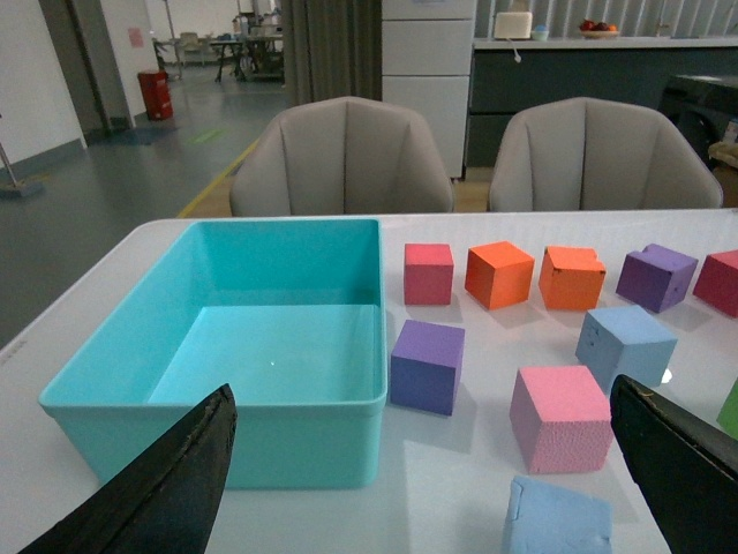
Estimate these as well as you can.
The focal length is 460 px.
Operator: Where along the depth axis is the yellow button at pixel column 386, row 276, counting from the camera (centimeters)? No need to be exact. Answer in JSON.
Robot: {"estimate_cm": null}
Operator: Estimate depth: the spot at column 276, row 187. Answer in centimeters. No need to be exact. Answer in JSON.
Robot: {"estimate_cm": 103}
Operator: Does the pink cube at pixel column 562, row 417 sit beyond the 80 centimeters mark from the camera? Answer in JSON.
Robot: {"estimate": false}
